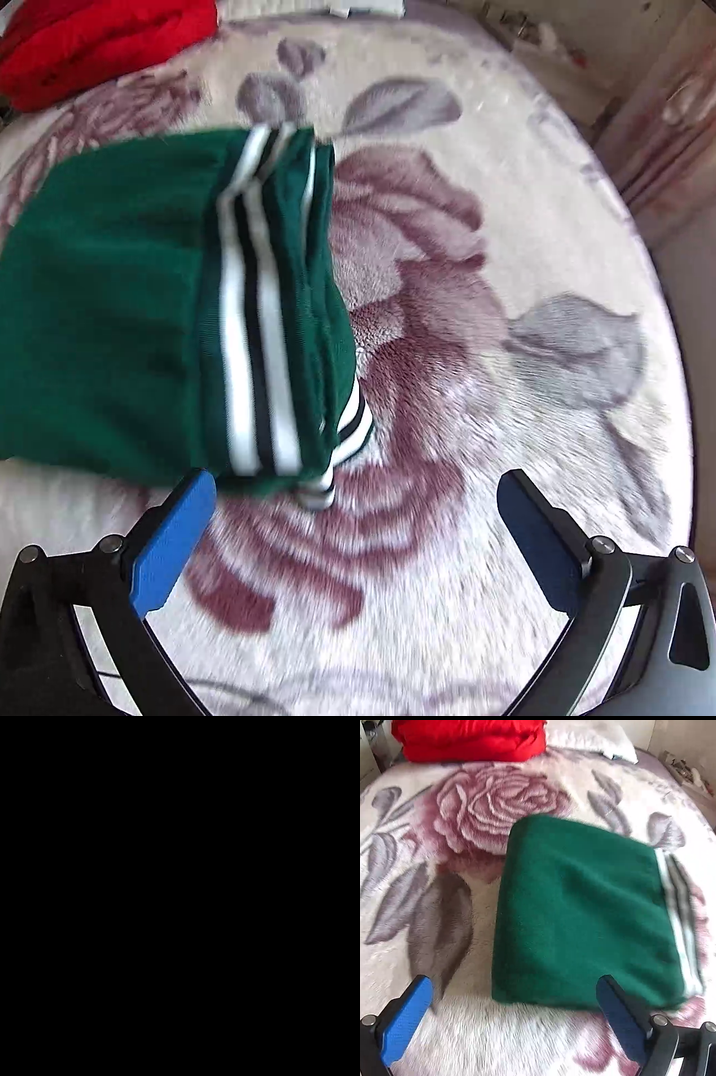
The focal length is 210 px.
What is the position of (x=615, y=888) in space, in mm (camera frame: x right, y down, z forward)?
(107, -15, 271)

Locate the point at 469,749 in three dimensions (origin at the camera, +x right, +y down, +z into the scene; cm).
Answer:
(-21.2, -51.6, 54.6)

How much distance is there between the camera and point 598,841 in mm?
308

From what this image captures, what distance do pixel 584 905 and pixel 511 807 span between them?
1.091ft

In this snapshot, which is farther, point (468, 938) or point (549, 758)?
point (549, 758)

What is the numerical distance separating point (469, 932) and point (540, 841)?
0.171 metres

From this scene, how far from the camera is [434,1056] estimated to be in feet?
0.634

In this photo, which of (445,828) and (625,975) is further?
(445,828)

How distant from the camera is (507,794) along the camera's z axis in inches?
19.56

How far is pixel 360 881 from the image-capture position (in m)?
0.326

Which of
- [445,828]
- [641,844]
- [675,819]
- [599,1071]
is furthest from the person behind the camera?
[675,819]

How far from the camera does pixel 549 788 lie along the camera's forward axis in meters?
0.526

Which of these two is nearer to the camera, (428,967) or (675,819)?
(428,967)

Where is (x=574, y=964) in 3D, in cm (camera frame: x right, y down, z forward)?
(4.2, 7.4, 22.2)

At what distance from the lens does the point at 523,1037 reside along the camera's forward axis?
228 mm

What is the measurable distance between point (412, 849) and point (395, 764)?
69.6 cm

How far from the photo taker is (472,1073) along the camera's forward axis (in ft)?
0.621

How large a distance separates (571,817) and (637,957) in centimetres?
35.7

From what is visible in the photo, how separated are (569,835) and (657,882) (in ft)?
0.510

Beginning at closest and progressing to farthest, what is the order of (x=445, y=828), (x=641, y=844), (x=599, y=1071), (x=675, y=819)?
(x=599, y=1071), (x=641, y=844), (x=445, y=828), (x=675, y=819)

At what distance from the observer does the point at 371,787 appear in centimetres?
54.4

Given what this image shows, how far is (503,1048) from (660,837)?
0.595m

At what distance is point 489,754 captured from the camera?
56.3 cm
